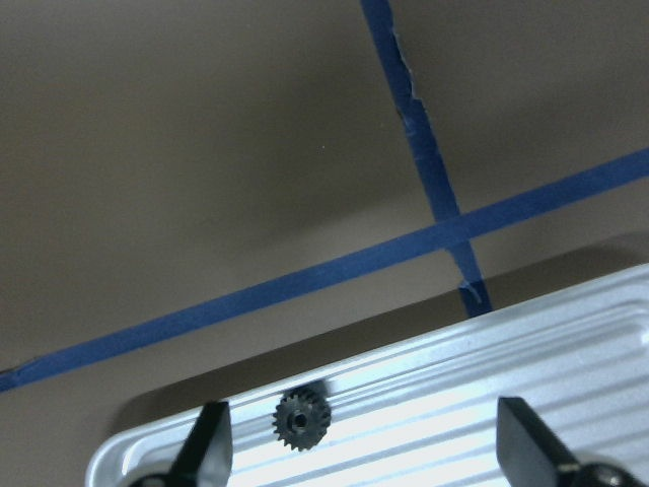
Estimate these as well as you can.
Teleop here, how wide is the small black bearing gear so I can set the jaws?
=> It measures about 2.1cm.
